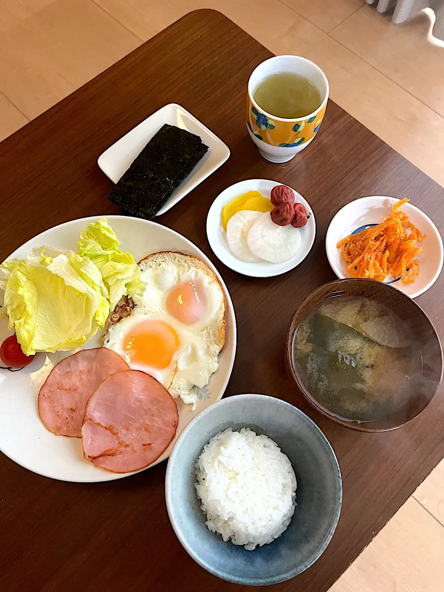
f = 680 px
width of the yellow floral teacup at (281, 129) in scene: 0.071 meters.
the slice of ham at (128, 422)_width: 0.086 meters.
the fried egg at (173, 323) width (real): 0.100 meters.
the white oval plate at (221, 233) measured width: 0.099 meters.
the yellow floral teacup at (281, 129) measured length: 0.100 meters.
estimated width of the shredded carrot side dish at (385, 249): 0.076 meters.
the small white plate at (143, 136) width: 0.102 meters.
